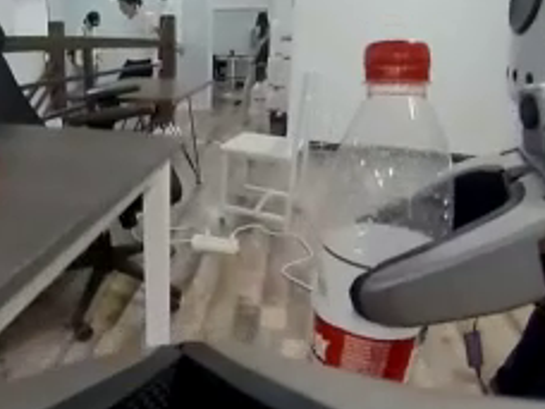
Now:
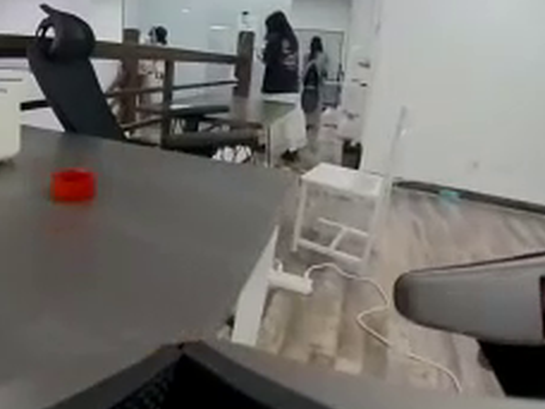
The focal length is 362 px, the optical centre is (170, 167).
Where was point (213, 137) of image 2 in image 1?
[115, 112]
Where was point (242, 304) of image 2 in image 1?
[149, 258]
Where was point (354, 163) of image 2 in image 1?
[281, 131]
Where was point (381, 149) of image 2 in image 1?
[296, 115]
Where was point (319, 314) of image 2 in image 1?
[245, 270]
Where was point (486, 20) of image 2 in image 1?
out of view
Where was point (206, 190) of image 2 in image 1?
[91, 154]
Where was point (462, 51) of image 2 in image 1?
[374, 17]
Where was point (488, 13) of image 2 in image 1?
out of view
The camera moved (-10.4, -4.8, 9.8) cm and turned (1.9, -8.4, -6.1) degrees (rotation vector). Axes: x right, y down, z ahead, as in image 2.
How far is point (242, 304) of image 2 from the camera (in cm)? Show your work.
In image 1: (149, 258)
Lens distortion: too large to triangulate
Estimated depth ≈ 74.5 cm
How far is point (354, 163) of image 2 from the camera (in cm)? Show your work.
In image 1: (281, 131)
Lens distortion: too large to triangulate
Estimated depth ≈ 312.1 cm
